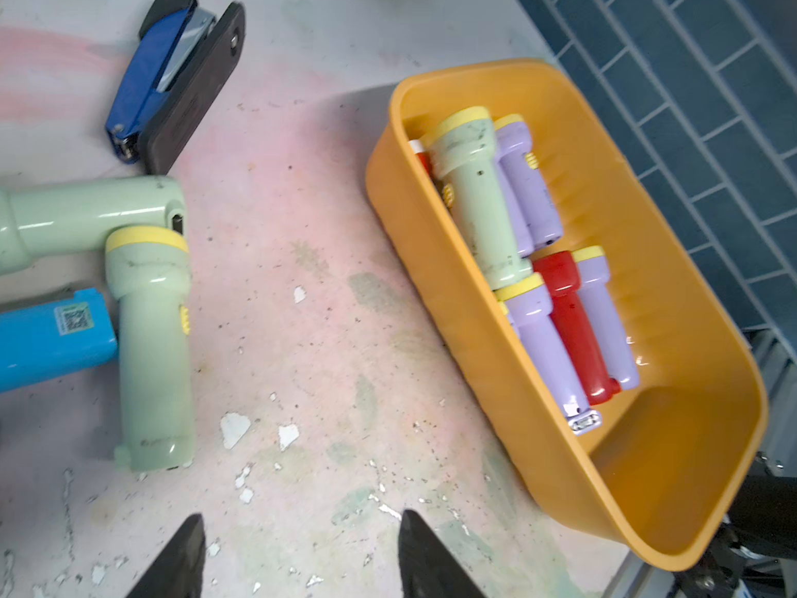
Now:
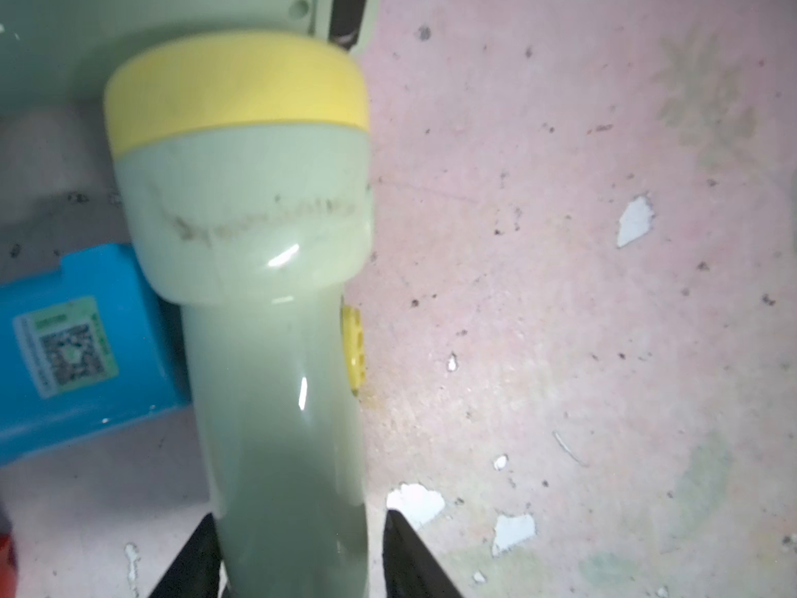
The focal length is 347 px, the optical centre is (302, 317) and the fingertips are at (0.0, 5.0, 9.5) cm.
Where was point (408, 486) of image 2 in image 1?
[230, 414]
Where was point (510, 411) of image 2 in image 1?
[271, 371]
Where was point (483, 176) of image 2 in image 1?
[239, 280]
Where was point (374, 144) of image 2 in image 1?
[194, 269]
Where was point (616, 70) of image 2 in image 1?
[277, 249]
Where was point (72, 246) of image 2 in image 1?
[78, 289]
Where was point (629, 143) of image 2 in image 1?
[289, 270]
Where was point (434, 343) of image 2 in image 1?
[231, 343]
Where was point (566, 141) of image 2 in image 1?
[267, 269]
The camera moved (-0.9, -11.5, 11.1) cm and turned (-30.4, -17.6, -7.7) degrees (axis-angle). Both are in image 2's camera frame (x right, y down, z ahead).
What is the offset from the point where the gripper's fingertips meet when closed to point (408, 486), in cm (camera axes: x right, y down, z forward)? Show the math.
Same point in image 1: (230, 414)
Lens distortion: small
Without the rotation = (230, 414) rotated by (30.4, 17.6, 7.7) degrees = (340, 221)
Disparity in y = 221 - 486 = -265 px
Pixels from centre = 221 - 317 = -96 px
Depth = (focal length * move down - pixels from centre * move ahead) / disparity = (347 * (-11.5) - (-96) * 11.1) / (-265) = (-3990.5 - (-1065.6)) / (-265) = -2924.9 / (-265) = 11.0 cm
Right of the camera ~ 3.4 cm
Down from the camera ~ 5.0 cm
Offset = (right, down, depth) - fingertips = (3.4, 5.0, 11.0) - (0.0, 5.0, 9.5) = (3.4, 0.0, 1.5) cm
Would the fingertips close on that exact spot? maybe
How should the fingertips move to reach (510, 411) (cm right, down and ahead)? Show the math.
Same point in image 1: (271, 371)
Lens distortion: small
Without the rotation = (271, 371) rotated by (30.4, 17.6, 7.7) degrees = (389, 181)
Disparity in y = 181 - 411 = -230 px
Pixels from centre = 181 - 317 = -136 px
Depth = (focal length * move down - pixels from centre * move ahead) / disparity = (347 * (-11.5) - (-136) * 11.1) / (-230) = (-3990.5 - (-1509.6)) / (-230) = -2480.9 / (-230) = 10.8 cm
Right of the camera ~ 6.5 cm
Down from the camera ~ 2.7 cm
Offset = (right, down, depth) - fingertips = (6.5, 2.7, 10.8) - (0.0, 5.0, 9.5) = (6.5, -2.3, 1.3) cm
Would the fingertips close on that exact spot? no
